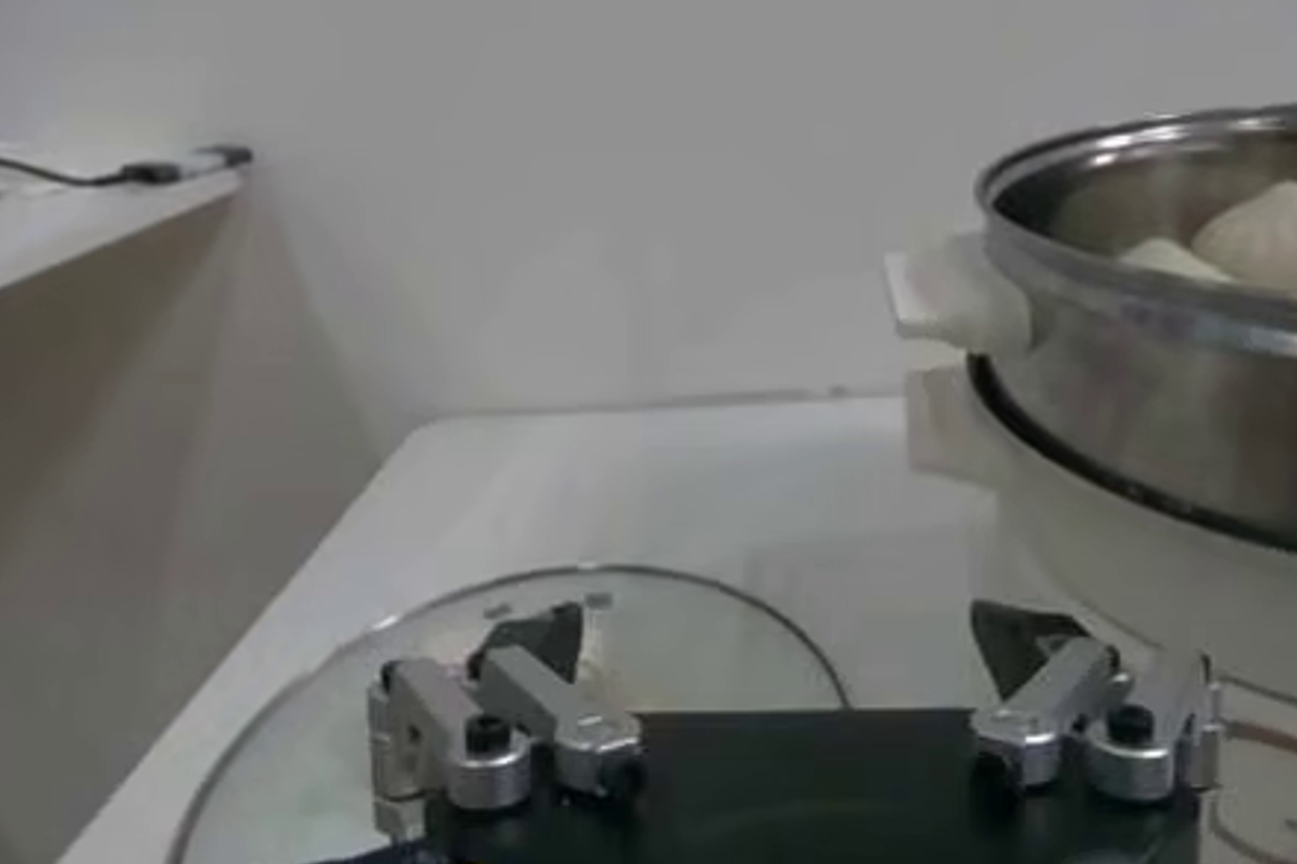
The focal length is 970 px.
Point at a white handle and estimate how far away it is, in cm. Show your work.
Location: (959, 305)
Edges: (891, 310), (1019, 290)
Apparent size = sqrt((1019 - 891)**2 + (310 - 290)**2) = 130 px
Actual size ~ 4.4 cm
Depth = focal length * actual size / apparent size = 970 * 4.4 / 130 = 32.8 cm
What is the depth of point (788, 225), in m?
0.685
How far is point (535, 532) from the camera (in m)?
0.594
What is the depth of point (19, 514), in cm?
82.0
